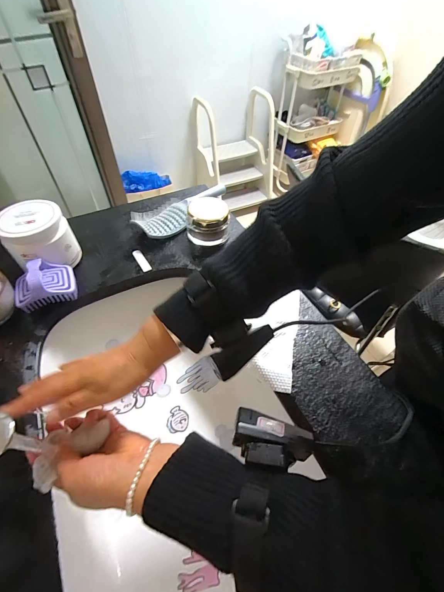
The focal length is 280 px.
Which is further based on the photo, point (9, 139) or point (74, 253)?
point (9, 139)

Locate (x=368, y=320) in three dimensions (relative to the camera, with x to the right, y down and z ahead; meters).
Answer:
(0.467, 0.080, 0.883)

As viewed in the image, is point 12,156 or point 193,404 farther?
point 12,156

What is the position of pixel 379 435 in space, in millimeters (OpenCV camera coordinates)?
(198, 176, 347)

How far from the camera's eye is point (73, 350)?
1.637 feet

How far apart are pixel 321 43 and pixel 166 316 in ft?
6.76

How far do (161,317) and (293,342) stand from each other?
0.23 meters

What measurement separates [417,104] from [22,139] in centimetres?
153.1

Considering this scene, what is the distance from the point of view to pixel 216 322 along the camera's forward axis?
0.897ft

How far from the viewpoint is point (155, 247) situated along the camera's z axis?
1.860 ft

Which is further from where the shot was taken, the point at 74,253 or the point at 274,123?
the point at 274,123

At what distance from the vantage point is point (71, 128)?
127.7cm

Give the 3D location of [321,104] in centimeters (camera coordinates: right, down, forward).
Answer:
(69.6, -133.4, 195.8)

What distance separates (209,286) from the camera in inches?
10.34

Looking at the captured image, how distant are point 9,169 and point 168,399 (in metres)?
1.41

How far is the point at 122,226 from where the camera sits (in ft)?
1.98

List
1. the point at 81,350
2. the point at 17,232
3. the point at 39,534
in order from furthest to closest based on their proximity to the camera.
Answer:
the point at 81,350
the point at 17,232
the point at 39,534

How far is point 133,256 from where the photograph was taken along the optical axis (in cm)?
54.5

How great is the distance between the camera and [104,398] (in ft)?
0.81

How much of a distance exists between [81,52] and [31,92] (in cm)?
24.7

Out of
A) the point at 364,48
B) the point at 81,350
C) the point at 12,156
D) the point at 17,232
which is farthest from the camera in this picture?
the point at 364,48

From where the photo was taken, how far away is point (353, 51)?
5.407ft

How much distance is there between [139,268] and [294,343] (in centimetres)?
31.4
